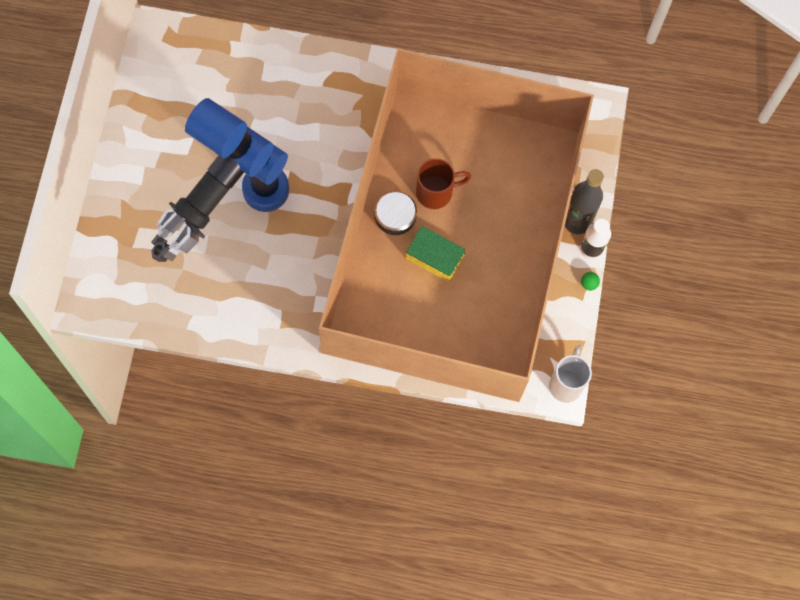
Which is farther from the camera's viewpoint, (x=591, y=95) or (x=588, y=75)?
(x=588, y=75)

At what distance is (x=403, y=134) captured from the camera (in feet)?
9.51

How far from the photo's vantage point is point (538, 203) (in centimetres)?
286.0

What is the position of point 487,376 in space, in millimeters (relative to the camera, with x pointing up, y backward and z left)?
(-143, -2615, -164)

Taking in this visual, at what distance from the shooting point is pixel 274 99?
291.9cm

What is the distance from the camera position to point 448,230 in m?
2.84

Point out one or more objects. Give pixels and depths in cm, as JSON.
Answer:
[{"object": "ball", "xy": [590, 281], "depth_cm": 277.5}, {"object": "bottle", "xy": [585, 203], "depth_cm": 270.2}]

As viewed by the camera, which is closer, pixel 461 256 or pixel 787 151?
pixel 461 256

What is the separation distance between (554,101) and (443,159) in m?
0.26

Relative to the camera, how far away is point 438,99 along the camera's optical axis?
2.93m

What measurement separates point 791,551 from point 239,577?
1.36 m

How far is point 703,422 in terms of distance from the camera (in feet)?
11.67

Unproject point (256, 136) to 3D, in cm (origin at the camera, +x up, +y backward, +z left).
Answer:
(28.9, -246.9, 25.3)

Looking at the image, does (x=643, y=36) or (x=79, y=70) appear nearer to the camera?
(x=79, y=70)

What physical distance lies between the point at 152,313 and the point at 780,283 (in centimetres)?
174.9

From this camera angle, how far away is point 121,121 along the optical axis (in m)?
2.89

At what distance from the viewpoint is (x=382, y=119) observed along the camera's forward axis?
2782mm

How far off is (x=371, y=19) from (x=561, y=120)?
1.16 metres
